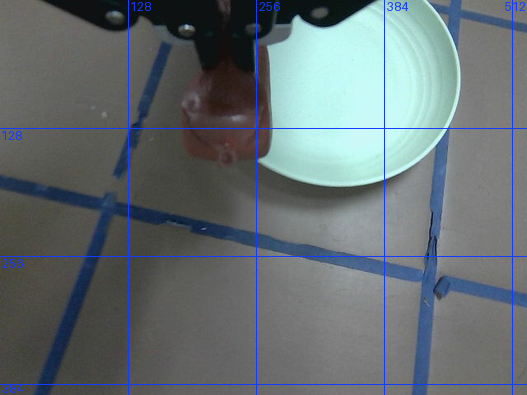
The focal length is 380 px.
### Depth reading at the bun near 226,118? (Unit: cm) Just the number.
13.9

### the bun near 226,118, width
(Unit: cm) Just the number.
3.3

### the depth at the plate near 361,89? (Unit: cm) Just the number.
31.2

